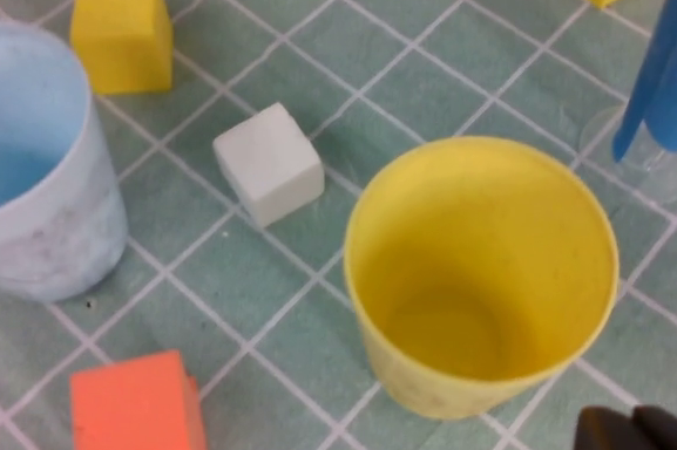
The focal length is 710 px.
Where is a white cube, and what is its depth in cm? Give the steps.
Position in the image: (269, 161)
Edge pixels: (246, 121), (296, 209)
Span in pixels = √((296 − 246)² + (209 − 121)²) = 101 px
Actual span ≈ 4.5 cm
Distance = focal length × actual span / span in pixels = 710 × 4.5 / 101 = 31.6 cm
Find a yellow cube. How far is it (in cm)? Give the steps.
Position in the image: (120, 31)
Edge pixels: (70, 37), (171, 31)
Span in pixels = √((171 − 70)² + (37 − 31)²) = 101 px
Actual span ≈ 5.1 cm
Distance = focal length × actual span / span in pixels = 710 × 5.1 / 101 = 35.9 cm
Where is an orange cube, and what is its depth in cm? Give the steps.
Position in the image: (136, 407)
Edge pixels: (74, 438), (198, 409)
Span in pixels = √((198 − 74)² + (438 − 409)²) = 127 px
Actual span ≈ 4.5 cm
Distance = focal length × actual span / span in pixels = 710 × 4.5 / 127 = 25.2 cm
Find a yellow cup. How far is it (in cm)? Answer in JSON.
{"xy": [485, 306], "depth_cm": 30.8}
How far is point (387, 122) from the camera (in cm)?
35.1
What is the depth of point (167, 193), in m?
0.332
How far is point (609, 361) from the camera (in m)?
0.300
